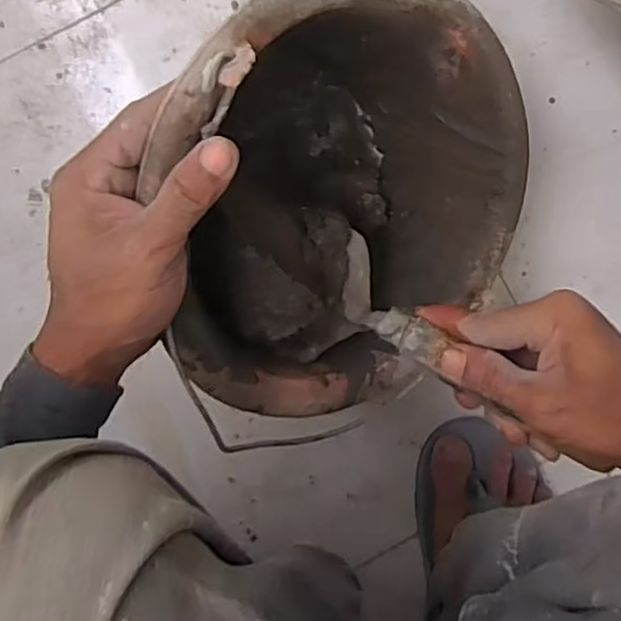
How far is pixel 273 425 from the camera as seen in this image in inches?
22.72

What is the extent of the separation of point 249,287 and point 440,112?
0.19m

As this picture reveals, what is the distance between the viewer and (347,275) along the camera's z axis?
0.42m

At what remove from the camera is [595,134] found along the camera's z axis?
20.58 inches

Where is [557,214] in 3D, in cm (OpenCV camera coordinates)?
(20.7, -8.1, 53.7)

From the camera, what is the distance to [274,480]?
580 millimetres

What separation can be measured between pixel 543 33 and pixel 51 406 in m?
0.45

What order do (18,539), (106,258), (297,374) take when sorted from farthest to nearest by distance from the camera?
(297,374) > (106,258) > (18,539)

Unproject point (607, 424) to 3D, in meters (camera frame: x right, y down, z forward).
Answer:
(0.139, 0.051, 0.316)

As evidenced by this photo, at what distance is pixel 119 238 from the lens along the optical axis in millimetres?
291

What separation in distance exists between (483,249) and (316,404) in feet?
0.49

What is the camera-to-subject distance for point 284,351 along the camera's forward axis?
404mm

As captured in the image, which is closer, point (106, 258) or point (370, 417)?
point (106, 258)

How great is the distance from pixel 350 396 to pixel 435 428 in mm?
172

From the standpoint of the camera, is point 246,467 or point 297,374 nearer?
point 297,374

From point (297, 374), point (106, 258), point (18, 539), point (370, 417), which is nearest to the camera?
point (18, 539)

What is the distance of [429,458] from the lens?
0.56m

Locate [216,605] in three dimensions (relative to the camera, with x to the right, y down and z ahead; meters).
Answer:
(-0.027, 0.084, 0.219)

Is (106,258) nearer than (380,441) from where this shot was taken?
Yes

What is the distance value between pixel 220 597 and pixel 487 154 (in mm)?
315

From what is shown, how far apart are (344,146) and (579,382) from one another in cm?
25.2

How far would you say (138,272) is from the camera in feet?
0.95

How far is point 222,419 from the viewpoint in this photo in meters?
0.56
